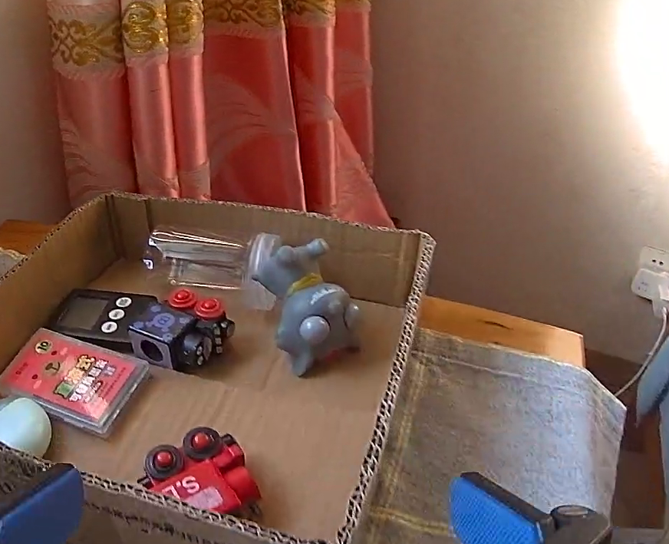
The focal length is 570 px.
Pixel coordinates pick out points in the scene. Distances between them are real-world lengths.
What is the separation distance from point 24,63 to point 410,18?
657 millimetres

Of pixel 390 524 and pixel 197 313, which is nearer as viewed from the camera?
pixel 390 524

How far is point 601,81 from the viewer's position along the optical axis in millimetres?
898

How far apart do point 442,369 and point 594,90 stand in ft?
2.515

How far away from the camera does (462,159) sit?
1041 millimetres

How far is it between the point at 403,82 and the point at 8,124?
0.691m

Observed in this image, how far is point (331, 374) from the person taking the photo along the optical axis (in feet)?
1.139

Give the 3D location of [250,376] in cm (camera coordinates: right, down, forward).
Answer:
(-5.1, 6.4, 34.2)

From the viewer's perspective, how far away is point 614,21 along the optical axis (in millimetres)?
836

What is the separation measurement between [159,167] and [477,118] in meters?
0.639

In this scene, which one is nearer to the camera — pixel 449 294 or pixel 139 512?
pixel 139 512

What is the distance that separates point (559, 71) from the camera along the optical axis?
912 millimetres

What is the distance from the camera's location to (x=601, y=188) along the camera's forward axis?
99.4 centimetres

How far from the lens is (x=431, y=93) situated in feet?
3.252

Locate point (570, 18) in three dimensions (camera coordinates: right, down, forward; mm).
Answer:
(413, -444, 859)

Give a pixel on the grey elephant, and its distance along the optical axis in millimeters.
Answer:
(312, 312), 332 millimeters

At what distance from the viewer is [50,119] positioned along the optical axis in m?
0.574

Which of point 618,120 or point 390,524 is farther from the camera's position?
point 618,120

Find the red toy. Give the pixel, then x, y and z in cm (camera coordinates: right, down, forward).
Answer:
(205, 479), at (-5.9, 9.4, 24.4)
